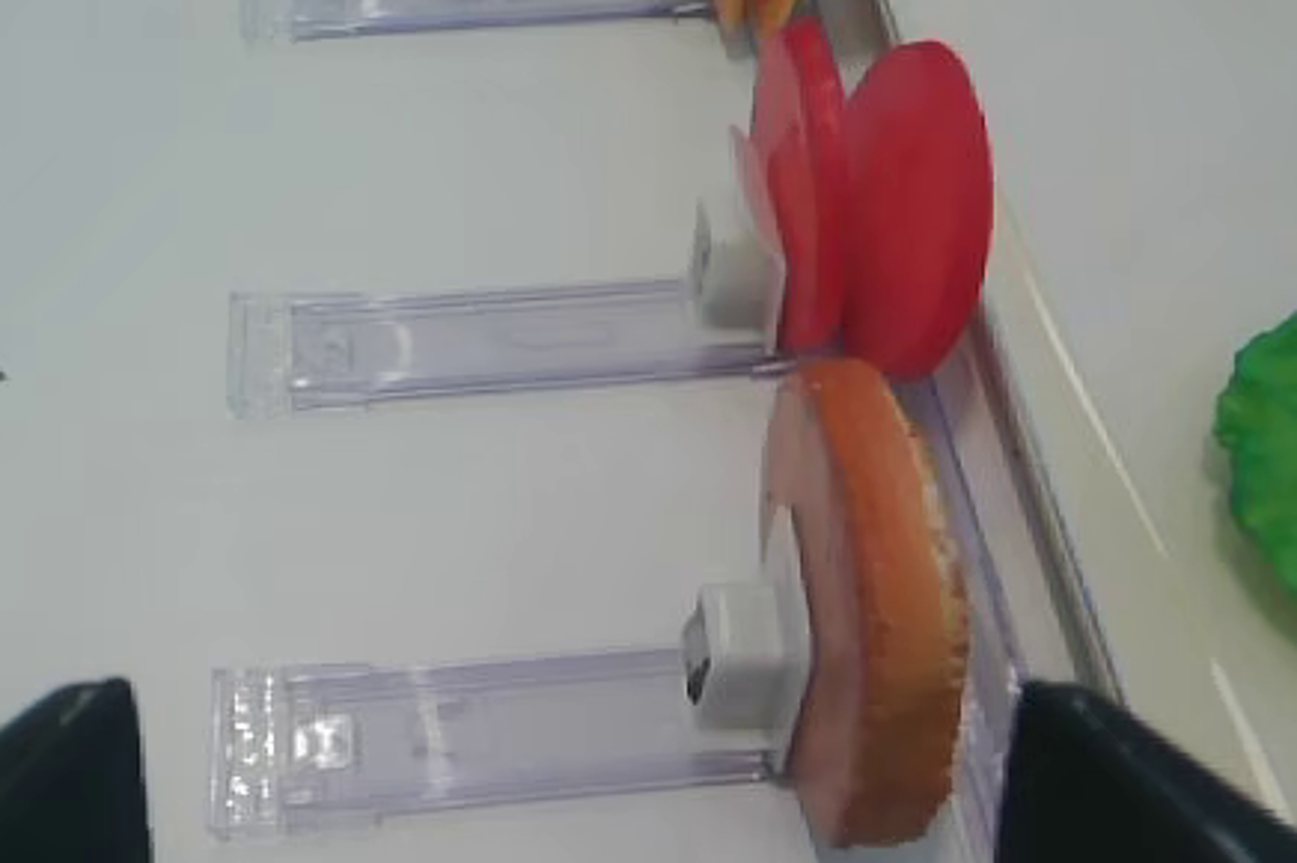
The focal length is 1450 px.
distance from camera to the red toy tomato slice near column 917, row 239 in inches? 13.4 inches
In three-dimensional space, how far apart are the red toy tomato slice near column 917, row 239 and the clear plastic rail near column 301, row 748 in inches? 7.2 inches
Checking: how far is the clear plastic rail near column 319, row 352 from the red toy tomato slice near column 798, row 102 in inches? 5.7 inches
